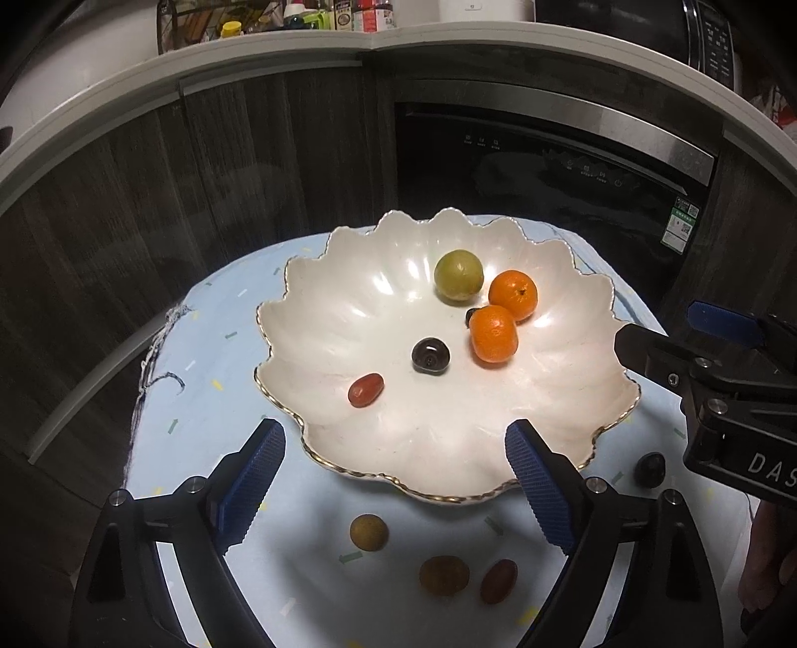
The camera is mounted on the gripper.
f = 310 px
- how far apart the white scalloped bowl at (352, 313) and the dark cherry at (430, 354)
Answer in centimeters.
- Around 9.3 cm.
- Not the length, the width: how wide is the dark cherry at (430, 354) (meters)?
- 0.029 m wide.
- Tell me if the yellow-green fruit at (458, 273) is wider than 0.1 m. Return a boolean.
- False
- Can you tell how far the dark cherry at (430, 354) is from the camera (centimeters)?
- I'd say 22.7 cm.
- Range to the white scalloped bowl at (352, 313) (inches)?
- Roughly 11.1 in from the viewpoint.
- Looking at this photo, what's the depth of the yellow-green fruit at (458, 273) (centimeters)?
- Looks like 26.8 cm.
